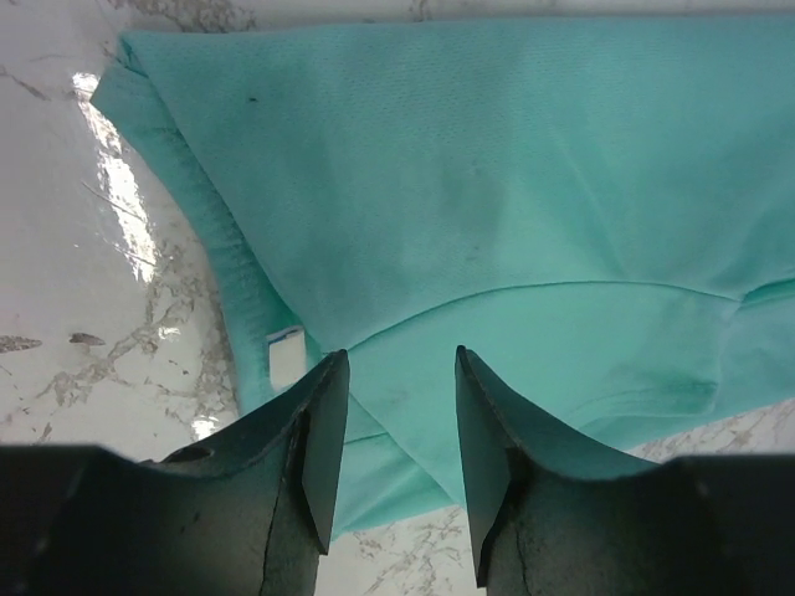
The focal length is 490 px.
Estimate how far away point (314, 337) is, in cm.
17.2
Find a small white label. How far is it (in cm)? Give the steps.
Position in the image: (286, 344)
Endpoints: (269, 360), (305, 357)
Size in the image = √((305 − 269)² + (360 − 357)²) = 36 px
Actual size ≈ 1.2 cm
Depth = focal length × actual size ÷ size in the image = 490 × 1.2 ÷ 36 = 16.3 cm
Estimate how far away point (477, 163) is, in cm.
15.7
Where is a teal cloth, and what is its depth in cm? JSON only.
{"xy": [553, 195], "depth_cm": 17.3}
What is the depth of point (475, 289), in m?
0.183
